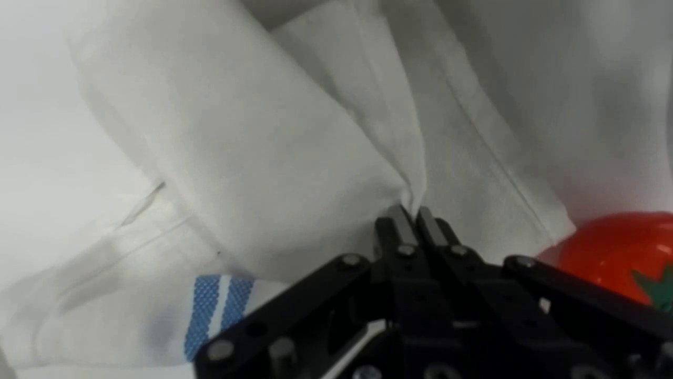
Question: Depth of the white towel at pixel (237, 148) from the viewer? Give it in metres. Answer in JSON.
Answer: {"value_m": 0.166}

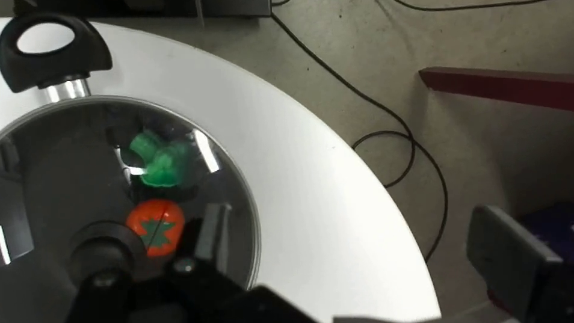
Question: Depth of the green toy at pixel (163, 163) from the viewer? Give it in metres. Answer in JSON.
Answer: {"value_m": 0.435}

